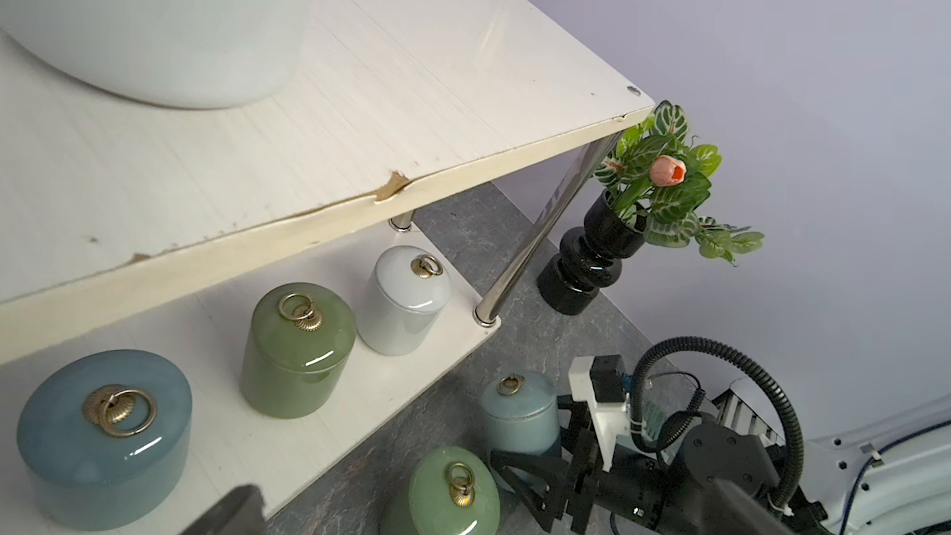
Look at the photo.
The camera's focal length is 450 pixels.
If the gripper's fingertips can go 10cm, is the pale blue canister seen at column 102, row 429 too far away to reach in a straight line?
A) No
B) Yes
B)
On which side of the white canister seen at column 407, row 293 do the gripper's jaws appear in the photo, left or right?
A) right
B) left
A)
Relative to the photo, should the white canister seen at column 407, row 293 be pushed down or up so it arrives at the pale blue canister seen at column 102, row 429?
A) up
B) down
B)
If the robot picked up the pale blue canister seen at column 102, row 429 and carried it to the white canister seen at column 407, row 293, would that object end up farther from the camera or closer to it than where it started?
A) closer
B) farther
B)
